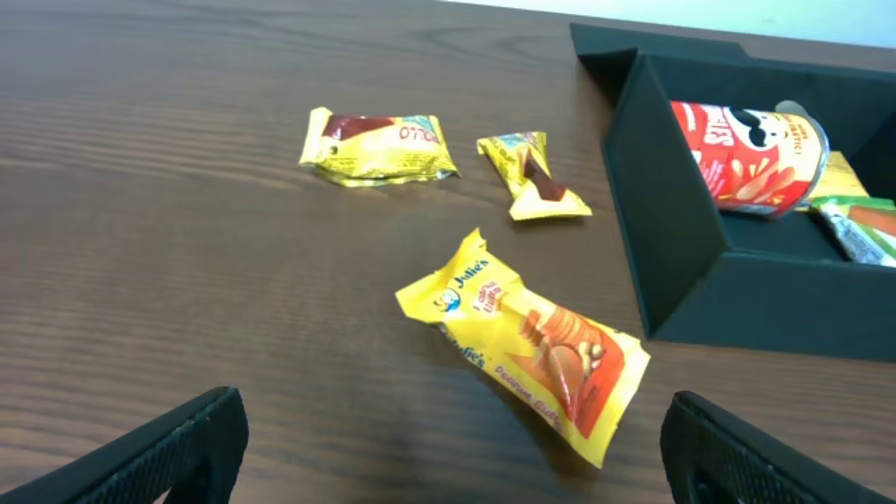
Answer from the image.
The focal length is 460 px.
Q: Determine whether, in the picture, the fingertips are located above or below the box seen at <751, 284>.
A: below
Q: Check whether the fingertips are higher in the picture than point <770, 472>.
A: yes
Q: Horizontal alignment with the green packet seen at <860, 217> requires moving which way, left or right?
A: right
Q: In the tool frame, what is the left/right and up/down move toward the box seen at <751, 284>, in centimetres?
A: right 13.9 cm, down 3.3 cm
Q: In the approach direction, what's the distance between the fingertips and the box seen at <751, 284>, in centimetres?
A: 11.0 cm
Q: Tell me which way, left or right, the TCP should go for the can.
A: right
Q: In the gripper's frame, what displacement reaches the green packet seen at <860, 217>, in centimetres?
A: right 26.7 cm, down 3.7 cm, forward 20.4 cm
